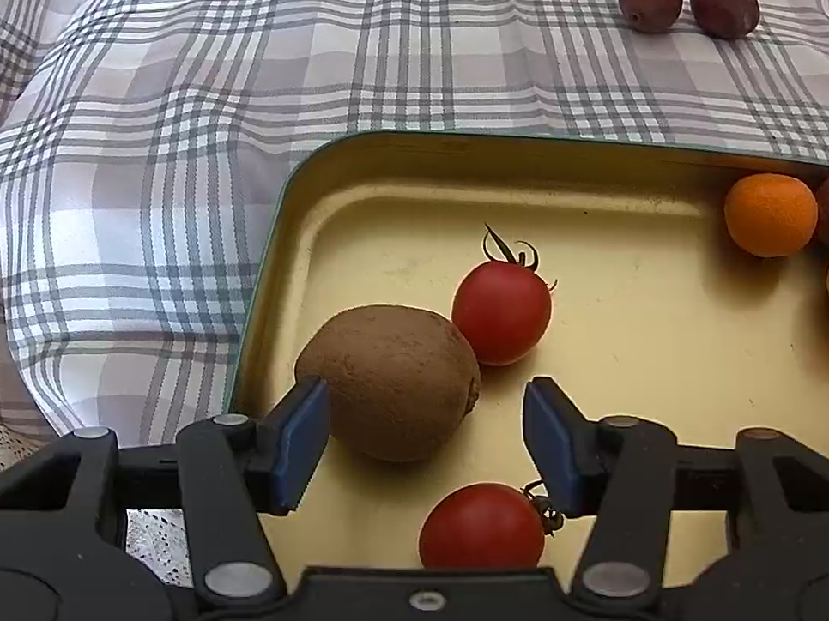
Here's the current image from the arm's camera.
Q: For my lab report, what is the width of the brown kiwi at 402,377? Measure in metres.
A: About 0.050 metres
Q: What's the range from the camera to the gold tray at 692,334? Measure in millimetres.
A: About 238 millimetres
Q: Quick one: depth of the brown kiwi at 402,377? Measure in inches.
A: About 6.9 inches
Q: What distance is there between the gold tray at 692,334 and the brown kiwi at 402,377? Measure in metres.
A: About 0.128 metres
